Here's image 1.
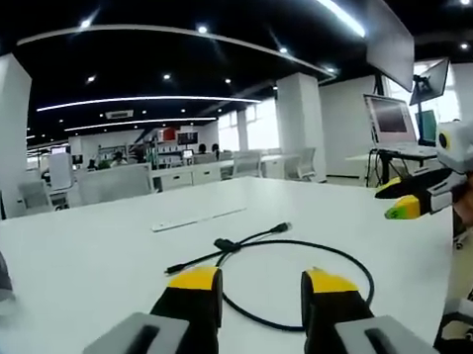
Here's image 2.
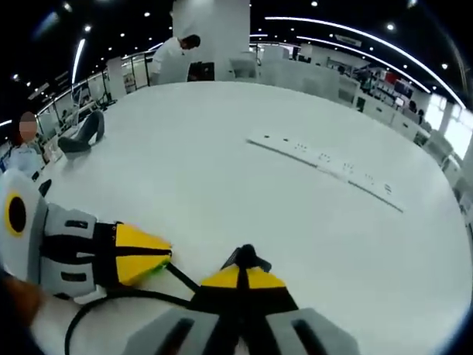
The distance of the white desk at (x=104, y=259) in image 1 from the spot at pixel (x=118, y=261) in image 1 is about 0.04 m.
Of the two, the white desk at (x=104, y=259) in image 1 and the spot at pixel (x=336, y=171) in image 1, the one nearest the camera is the white desk at (x=104, y=259) in image 1.
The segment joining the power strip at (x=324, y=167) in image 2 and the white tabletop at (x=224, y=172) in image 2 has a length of 0.16 m.
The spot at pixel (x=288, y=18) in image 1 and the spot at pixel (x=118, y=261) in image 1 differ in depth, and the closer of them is the spot at pixel (x=118, y=261) in image 1.
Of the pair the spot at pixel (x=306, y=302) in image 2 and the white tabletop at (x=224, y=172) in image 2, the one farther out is the white tabletop at (x=224, y=172) in image 2.
